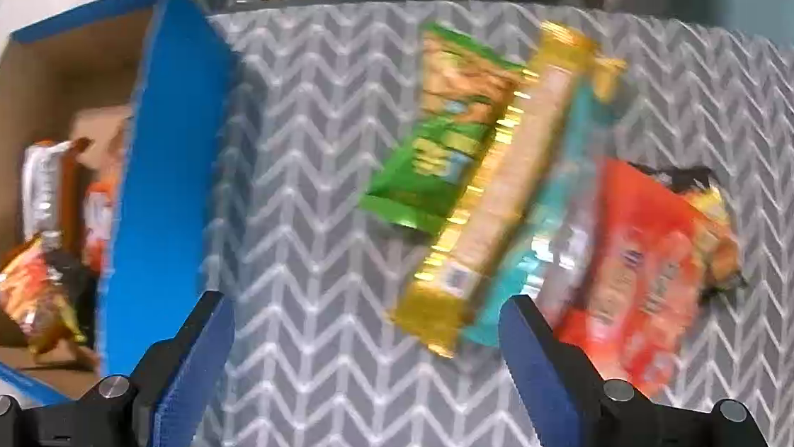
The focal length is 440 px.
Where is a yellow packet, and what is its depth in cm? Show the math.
Position in the image: (436, 304)
Endpoints: (473, 175), (528, 203)
Size in the image = √((528 − 473)² + (203 − 175)²) = 62 px
Real size ≈ 3.4 cm
Distance = focal length × real size ÷ size in the image = 440 × 3.4 ÷ 62 = 24.1 cm
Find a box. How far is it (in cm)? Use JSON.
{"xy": [156, 77], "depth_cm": 24.7}
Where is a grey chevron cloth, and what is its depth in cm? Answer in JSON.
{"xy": [333, 404], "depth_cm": 26.9}
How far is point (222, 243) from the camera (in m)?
0.312
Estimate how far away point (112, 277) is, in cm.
20.7
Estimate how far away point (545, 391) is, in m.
0.080
